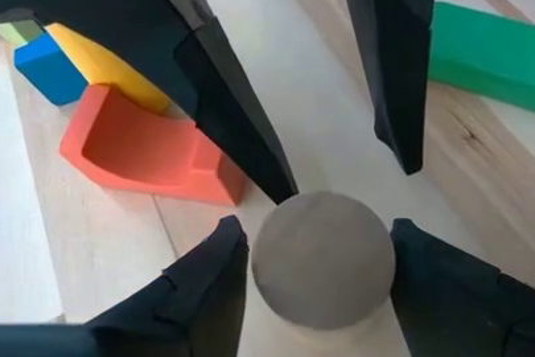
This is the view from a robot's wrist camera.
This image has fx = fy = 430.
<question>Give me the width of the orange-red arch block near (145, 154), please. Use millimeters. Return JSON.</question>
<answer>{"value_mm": 31}</answer>
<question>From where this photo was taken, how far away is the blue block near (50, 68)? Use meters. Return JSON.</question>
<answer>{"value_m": 0.176}</answer>
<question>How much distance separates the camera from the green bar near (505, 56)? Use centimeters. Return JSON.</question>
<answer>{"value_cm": 15.8}</answer>
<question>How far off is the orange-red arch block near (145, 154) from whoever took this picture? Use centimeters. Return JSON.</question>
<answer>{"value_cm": 16.0}</answer>
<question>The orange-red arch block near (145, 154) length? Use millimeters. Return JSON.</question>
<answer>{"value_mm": 67}</answer>
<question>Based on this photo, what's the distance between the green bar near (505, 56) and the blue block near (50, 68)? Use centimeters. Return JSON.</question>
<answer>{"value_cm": 17.9}</answer>
